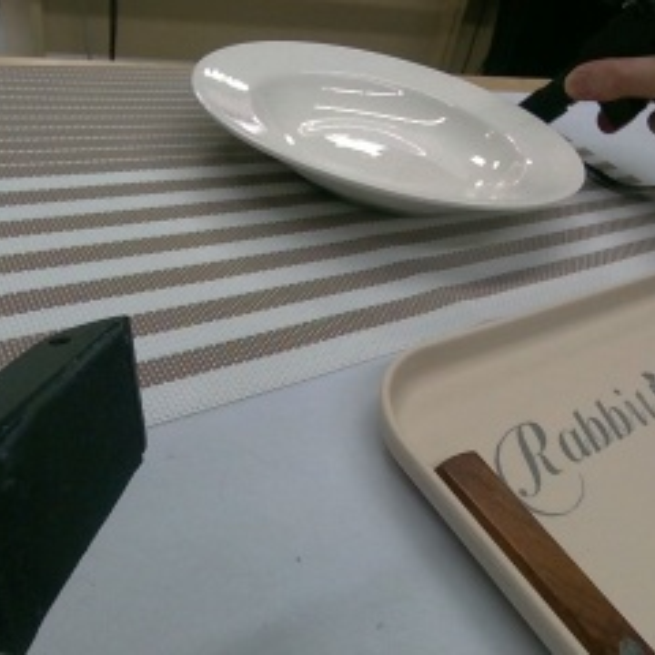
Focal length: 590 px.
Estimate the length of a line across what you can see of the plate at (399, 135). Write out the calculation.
Actual size ≈ 20.2 cm
Opposite edges: (192, 77), (580, 188)
Size in the image = √((580 − 192)² + (188 − 77)²) = 404 px
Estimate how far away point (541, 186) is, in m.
0.300
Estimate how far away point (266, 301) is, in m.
0.222
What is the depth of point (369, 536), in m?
0.156
